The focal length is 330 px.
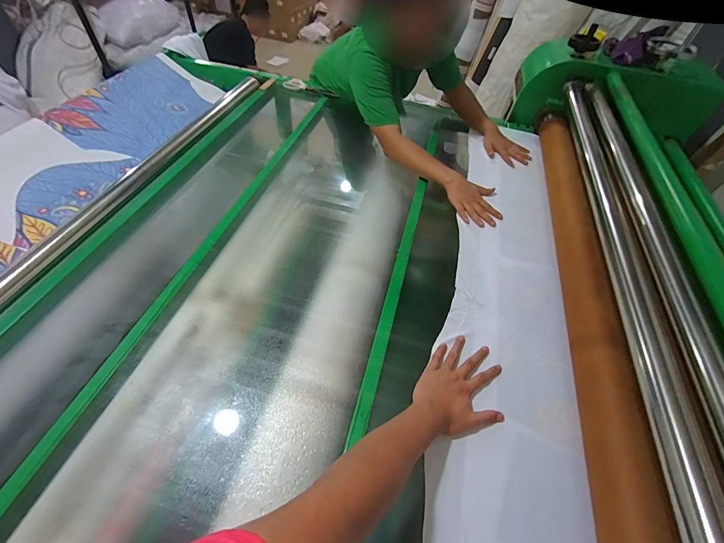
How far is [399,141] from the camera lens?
1.05 m

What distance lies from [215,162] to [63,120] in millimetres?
472

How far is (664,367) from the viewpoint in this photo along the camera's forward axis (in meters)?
0.49

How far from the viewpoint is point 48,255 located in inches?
30.01

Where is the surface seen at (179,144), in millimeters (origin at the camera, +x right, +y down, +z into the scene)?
(-590, -412, 1073)

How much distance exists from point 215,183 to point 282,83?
1.645 feet

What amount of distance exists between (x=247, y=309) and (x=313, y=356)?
10.40 inches

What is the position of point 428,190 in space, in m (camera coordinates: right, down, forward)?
(0.290, -0.351, 1.439)

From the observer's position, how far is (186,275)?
2.477 feet

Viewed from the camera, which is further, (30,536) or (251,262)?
(251,262)

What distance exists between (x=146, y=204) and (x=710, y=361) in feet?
3.98

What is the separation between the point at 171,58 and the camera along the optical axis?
1.38 metres

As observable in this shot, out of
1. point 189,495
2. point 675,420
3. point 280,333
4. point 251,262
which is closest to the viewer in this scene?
point 675,420

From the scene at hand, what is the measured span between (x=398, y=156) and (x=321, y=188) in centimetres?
48.8

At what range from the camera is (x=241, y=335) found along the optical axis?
39.89 inches

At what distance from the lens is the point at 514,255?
85.9 centimetres

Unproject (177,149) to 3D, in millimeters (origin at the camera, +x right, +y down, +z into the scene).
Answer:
(-590, -392, 1062)

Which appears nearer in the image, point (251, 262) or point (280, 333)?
point (280, 333)

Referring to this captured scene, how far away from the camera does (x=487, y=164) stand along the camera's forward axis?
3.513 feet

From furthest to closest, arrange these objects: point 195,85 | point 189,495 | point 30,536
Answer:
1. point 195,85
2. point 30,536
3. point 189,495

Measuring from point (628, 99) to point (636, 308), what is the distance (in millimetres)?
832

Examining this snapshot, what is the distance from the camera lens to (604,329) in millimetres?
635

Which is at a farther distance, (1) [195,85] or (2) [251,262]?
(1) [195,85]
